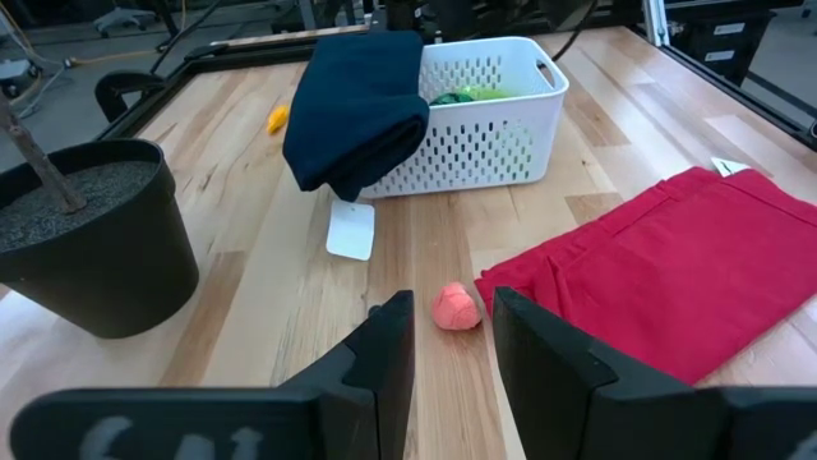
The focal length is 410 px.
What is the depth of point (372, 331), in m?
0.08
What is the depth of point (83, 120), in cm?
287.3
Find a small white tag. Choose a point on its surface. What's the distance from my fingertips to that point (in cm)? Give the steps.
Where the fingertips would meet: at (450, 306), depth: about 11.0 cm
Small white tag: at (350, 240), depth: about 32.2 cm
Forward = object depth - fingertip depth = 32.2 - 11.0 = 21.2 cm
Right of the fingertips: about -5.8 cm
Down from the fingertips: about -1.4 cm
Total distance = sqrt(forward^2 + right^2 + down^2) = sqrt(21.2^2 + (-5.8)^2 + (-1.4)^2) = 22.0 cm
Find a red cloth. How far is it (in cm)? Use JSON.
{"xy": [679, 275], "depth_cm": 26.6}
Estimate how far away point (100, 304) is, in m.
0.26
